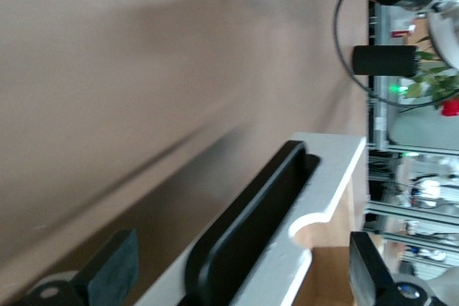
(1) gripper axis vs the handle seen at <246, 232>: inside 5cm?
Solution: yep
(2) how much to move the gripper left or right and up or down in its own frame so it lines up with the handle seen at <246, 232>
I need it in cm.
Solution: 0.3cm left; 2.2cm down
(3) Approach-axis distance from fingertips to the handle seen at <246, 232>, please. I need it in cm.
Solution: 5.3cm
